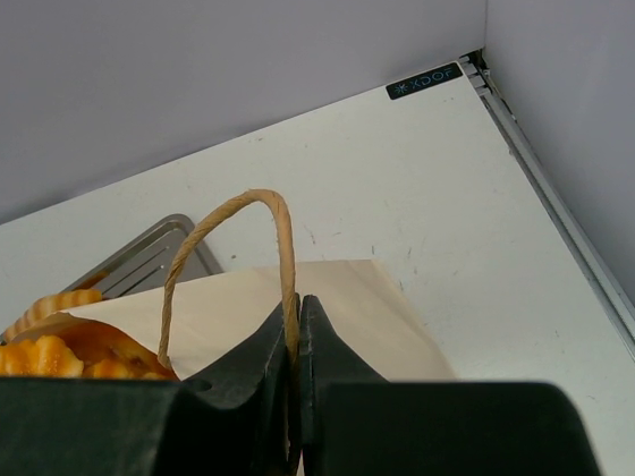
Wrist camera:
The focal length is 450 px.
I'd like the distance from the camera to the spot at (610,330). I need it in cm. Depth: 43.8 cm.
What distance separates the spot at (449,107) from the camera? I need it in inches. Looks like 25.1 in.
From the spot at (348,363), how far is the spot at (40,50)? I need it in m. Best guess: 0.635 m.
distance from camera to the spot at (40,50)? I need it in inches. I'd estimate 21.8 in.
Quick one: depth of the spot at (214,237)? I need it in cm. Maybe 63.0 cm.
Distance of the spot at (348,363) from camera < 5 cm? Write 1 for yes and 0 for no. 0
